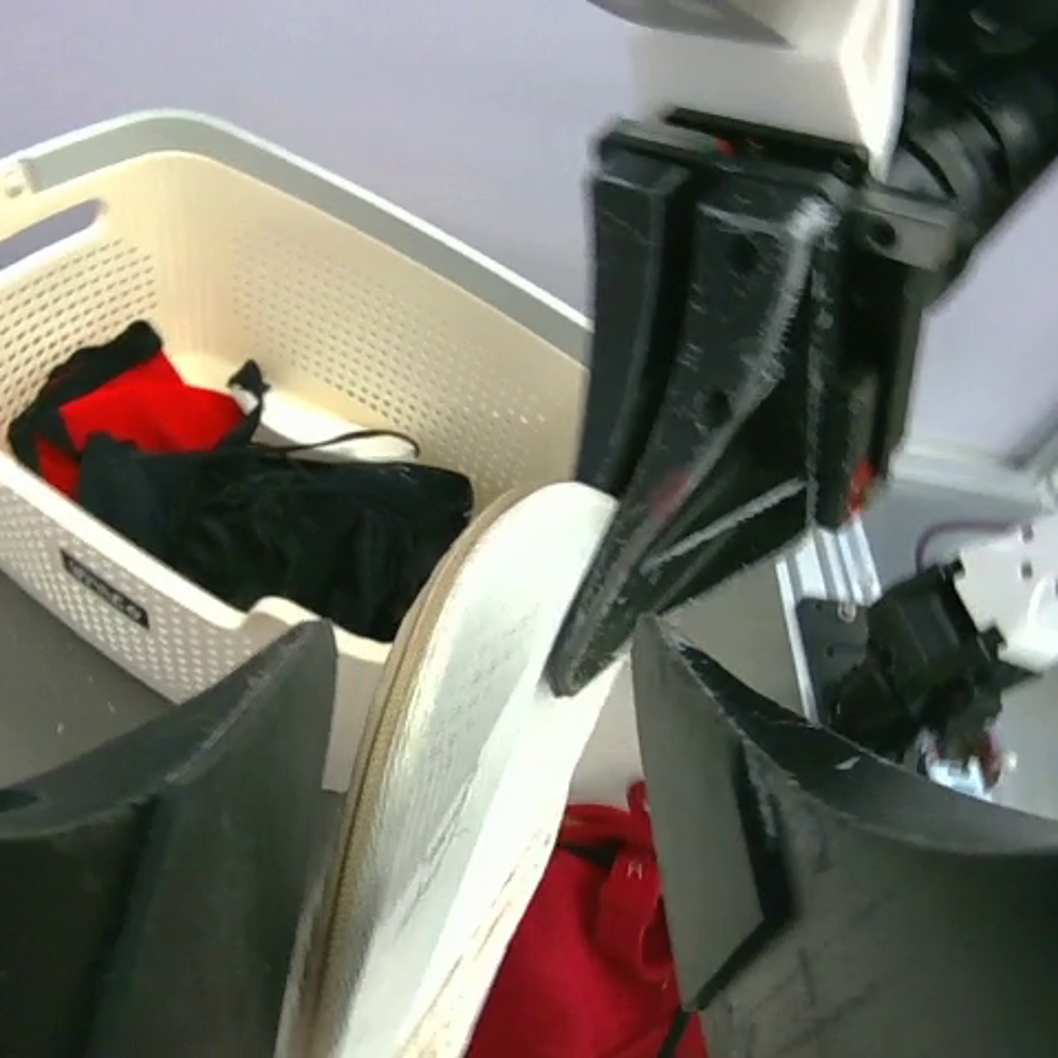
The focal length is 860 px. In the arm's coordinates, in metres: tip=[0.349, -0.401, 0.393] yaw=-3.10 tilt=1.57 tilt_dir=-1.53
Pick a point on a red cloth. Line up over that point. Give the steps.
Red cloth: at (587, 986)
Spot straight below the gripper: (475, 653)
Gap right in the image ~ 0.120 m
Gap up in the image ~ 0.026 m, after correcting for the viewing angle (in raw pixels, the point is below the landing spot)
Image right, in the arm's axes = (cos(yaw), sin(yaw)) = (cos(-3.10), sin(-3.10)) = (-0.999, -0.042)
Image up, in the arm's axes = (-sin(yaw), cos(yaw)) = (0.042, -0.999)
Move = gap right * image right + gap up * image up = 0.120 * (-0.999, -0.042) + 0.026 * (0.042, -0.999) = (-0.119, -0.031) m
Target = tip + move = (0.349, -0.401) + (-0.119, -0.031) = (0.230, -0.432) m
Distance to move = sqrt((-0.119)**2 + (-0.031)**2) = 0.123 m
Lined up to begin with (within 0.02 m)? 0.123 >= 0.02, so no
